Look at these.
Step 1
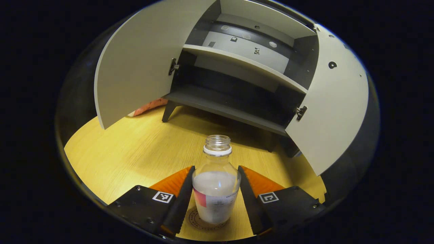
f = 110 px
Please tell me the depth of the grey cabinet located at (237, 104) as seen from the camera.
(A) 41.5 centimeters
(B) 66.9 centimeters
(A) 41.5 centimeters
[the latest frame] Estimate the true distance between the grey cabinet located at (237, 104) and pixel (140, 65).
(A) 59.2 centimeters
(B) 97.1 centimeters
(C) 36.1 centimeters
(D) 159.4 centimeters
(C) 36.1 centimeters
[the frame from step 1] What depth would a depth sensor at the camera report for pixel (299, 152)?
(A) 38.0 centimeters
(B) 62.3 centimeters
(A) 38.0 centimeters
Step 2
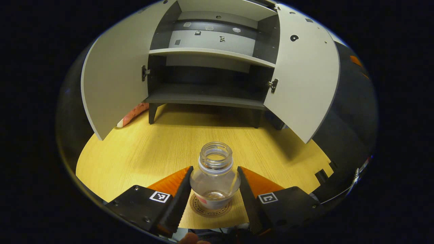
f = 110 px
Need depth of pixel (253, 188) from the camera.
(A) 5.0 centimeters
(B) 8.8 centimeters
(B) 8.8 centimeters
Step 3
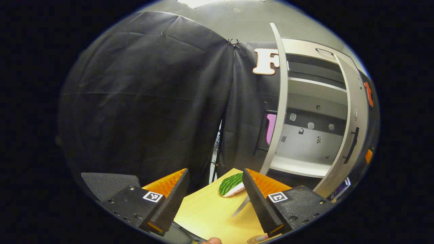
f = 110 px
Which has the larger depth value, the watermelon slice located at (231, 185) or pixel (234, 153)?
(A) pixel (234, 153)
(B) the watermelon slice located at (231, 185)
(A) pixel (234, 153)
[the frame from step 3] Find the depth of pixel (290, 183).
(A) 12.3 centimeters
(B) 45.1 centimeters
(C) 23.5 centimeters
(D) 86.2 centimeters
(B) 45.1 centimeters
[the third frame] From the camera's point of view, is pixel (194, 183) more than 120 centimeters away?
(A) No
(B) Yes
(A) No
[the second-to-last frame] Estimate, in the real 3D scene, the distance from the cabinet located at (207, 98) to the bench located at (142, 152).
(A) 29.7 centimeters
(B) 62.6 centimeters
(A) 29.7 centimeters
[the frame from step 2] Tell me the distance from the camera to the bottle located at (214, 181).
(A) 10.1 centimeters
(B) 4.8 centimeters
(A) 10.1 centimeters
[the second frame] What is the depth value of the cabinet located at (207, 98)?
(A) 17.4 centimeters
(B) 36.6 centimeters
(B) 36.6 centimeters
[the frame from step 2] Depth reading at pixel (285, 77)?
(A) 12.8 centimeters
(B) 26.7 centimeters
(B) 26.7 centimeters
